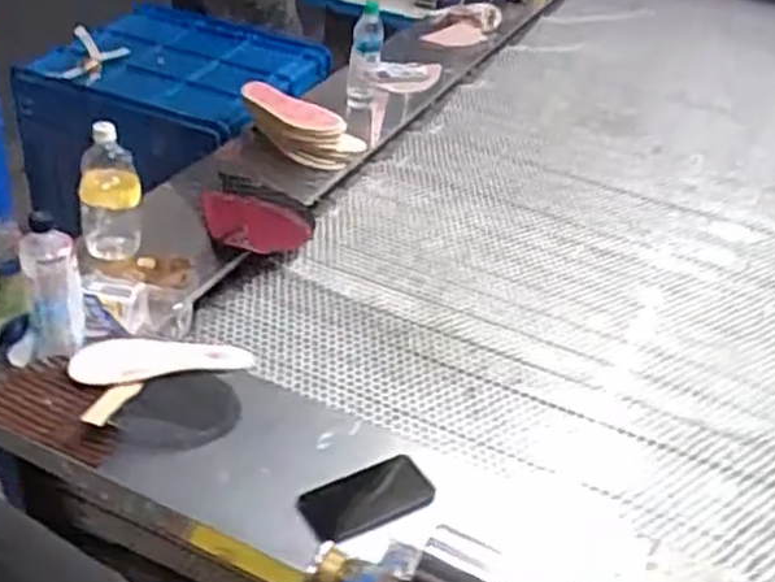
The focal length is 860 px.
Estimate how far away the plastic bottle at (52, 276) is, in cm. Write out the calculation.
Opposite edges: (41, 211), (63, 356)
Real size across the line of sight ≈ 18.9 cm
Apparent size = √((63 - 41)² + (356 - 211)²) = 147 px
Distance = focal length × real size / apparent size = 860 × 18.9 / 147 = 110.6 cm
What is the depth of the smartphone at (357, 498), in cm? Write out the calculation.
Opposite edges: (307, 524), (426, 476)
Real size across the line of sight ≈ 15.4 cm
Apparent size = √((426 - 307)² + (524 - 476)²) = 128 px
Distance = focal length × real size / apparent size = 860 × 15.4 / 128 = 103.5 cm
